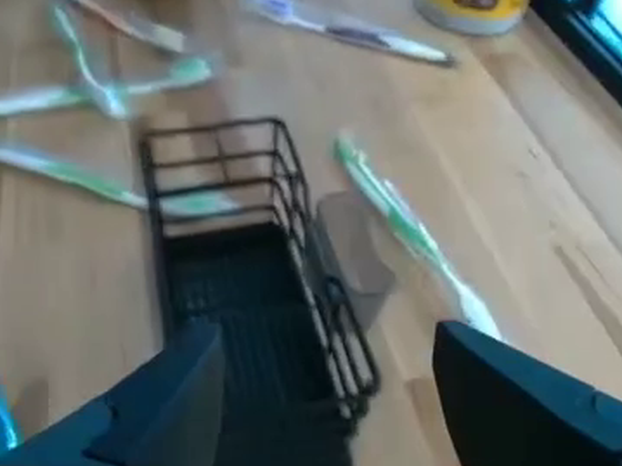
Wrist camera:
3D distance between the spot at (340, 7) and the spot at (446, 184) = 236 millimetres
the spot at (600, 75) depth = 499 millimetres
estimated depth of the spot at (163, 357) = 86 millimetres
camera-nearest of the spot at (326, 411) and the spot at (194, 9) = The spot at (326, 411)
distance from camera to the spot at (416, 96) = 466 millimetres
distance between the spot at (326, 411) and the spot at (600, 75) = 397 millimetres
